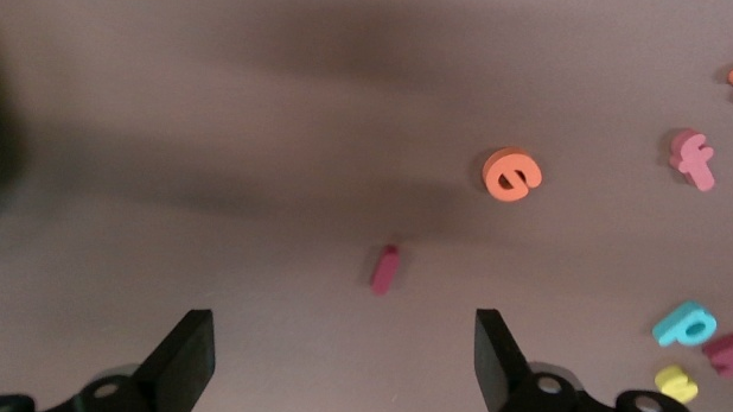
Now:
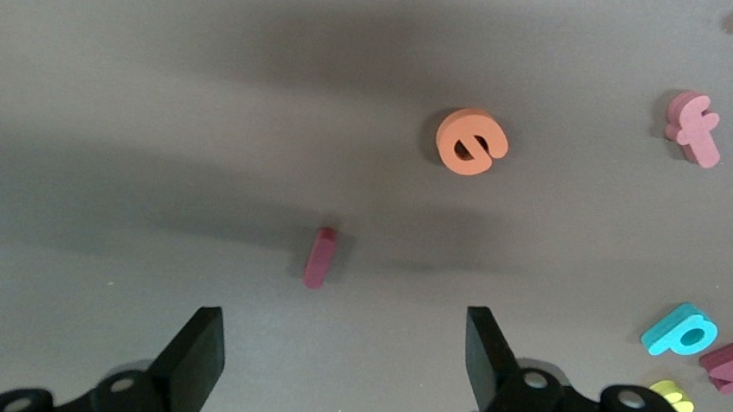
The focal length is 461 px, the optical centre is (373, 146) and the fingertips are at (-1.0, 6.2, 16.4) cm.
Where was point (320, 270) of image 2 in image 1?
[386, 280]
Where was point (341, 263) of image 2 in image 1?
[403, 274]
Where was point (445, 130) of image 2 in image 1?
[491, 166]
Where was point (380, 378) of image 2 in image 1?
[428, 370]
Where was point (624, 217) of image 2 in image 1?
[636, 230]
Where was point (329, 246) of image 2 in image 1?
[393, 260]
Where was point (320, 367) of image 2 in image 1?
[379, 361]
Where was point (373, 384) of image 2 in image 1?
[422, 375]
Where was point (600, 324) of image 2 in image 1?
[616, 320]
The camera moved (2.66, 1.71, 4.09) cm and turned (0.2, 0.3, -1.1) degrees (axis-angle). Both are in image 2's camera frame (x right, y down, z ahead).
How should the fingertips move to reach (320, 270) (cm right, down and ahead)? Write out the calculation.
Match in image 1: (386, 280)
Lens distortion: small
With the camera's turn undone = (386, 280) rotated by (-0.2, -0.3, 1.1) degrees = (381, 282)
Parallax in x = 381 - 320 = 61 px
Pixels from centre = 381 - 373 = 8 px
Depth = (focal length * move right - pixels from centre * move ahead) / parallax = (461 * 2.66 - 8 * 4.09) / 61 = (1226.26 - 32.72) / 61 = 1193.54 / 61 = 19.6 cm
Right of the camera = (x - centre x) * depth / focal length = (320 - 373) * 19.6 / 461 = -2.3 cm
Down from the camera = (y - centre y) * depth / focal length = (270 - 146) * 19.6 / 461 = 5.3 cm
Offset = (right, down, depth) - fingertips = (-2.3, 5.3, 19.6) - (-1.0, 6.2, 16.4) = (-1.3, -0.9, 3.2) cm
Would the fingertips close on that exact spot? no
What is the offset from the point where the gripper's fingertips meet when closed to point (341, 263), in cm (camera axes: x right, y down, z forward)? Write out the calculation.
Match in image 1: (403, 274)
Lens distortion: small
With the camera's turn undone = (403, 274) rotated by (-0.2, -0.3, 1.1) degrees = (398, 276)
Parallax in x = 398 - 341 = 57 px
Pixels from centre = 398 - 373 = 25 px
Depth = (focal length * move right - pixels from centre * move ahead) / parallax = (461 * 2.66 - 25 * 4.09) / 57 = (1226.26 - 102.25) / 57 = 1124.01 / 57 = 19.7 cm
Right of the camera = (x - centre x) * depth / focal length = (341 - 373) * 19.7 / 461 = -1.4 cm
Down from the camera = (y - centre y) * depth / focal length = (263 - 146) * 19.7 / 461 = 5.0 cm
Offset = (right, down, depth) - fingertips = (-1.4, 5.0, 19.7) - (-1.0, 6.2, 16.4) = (-0.4, -1.2, 3.3) cm
Would the fingertips close on that exact spot? no
